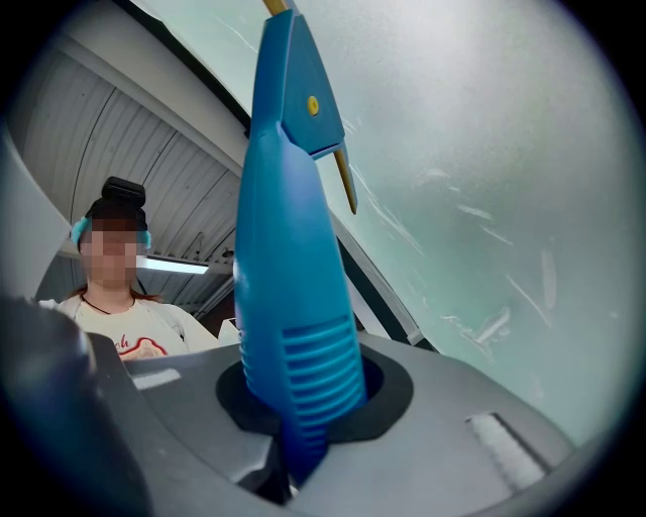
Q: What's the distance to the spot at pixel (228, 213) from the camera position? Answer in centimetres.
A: about 202.5 cm
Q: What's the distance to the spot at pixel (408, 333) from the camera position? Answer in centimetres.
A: about 51.5 cm
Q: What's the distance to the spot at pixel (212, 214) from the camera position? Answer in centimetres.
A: about 184.5 cm
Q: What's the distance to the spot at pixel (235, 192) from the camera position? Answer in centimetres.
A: about 182.0 cm
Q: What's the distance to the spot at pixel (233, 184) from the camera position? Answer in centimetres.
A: about 170.8 cm
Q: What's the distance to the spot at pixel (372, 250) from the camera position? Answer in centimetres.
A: about 59.7 cm
